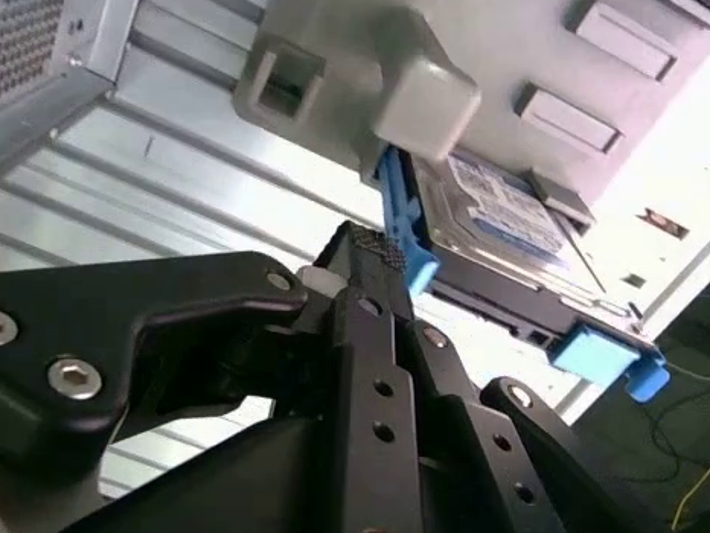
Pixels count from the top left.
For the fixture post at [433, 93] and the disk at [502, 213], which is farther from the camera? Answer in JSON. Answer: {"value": "disk"}
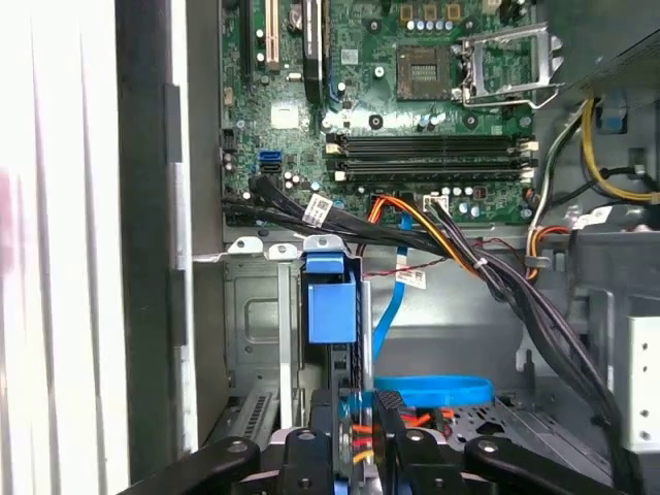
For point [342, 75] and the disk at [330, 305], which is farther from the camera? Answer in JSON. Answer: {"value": "point [342, 75]"}
